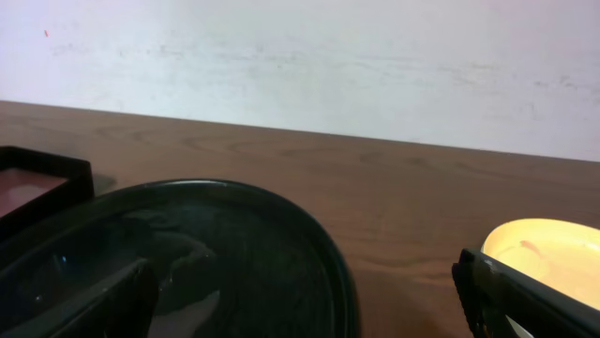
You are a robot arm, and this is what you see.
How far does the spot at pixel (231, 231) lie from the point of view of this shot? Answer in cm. 35.0 centimetres
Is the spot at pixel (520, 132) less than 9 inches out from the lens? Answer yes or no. no
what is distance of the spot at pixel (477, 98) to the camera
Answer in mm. 526 millimetres
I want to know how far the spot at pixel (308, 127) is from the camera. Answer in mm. 619 millimetres
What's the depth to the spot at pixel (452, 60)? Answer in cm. 50.8 centimetres
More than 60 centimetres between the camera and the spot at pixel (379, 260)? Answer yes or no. no
